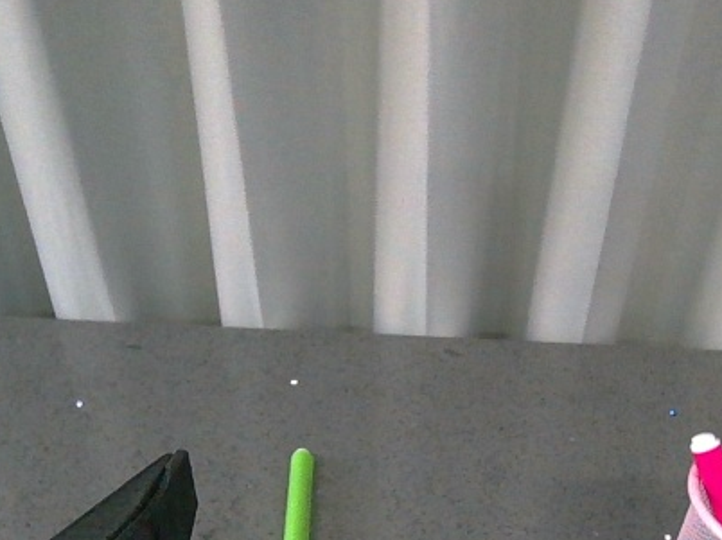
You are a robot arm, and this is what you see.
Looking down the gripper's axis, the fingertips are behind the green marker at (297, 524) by 25 centimetres.
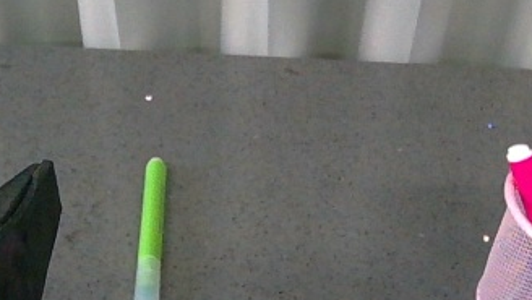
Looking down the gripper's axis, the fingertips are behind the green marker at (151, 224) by 26 centimetres.
